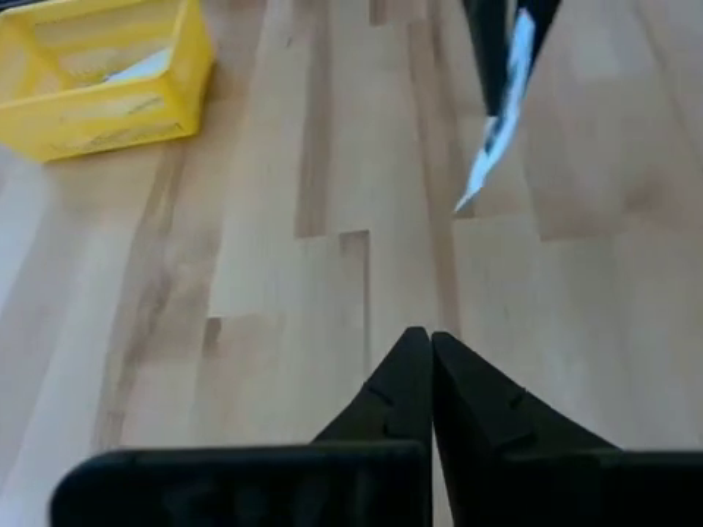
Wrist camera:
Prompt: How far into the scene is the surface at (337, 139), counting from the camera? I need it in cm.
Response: 30.1 centimetres

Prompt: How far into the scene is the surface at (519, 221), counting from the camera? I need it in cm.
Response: 24.0 centimetres

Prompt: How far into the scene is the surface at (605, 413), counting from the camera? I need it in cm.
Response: 18.4 centimetres

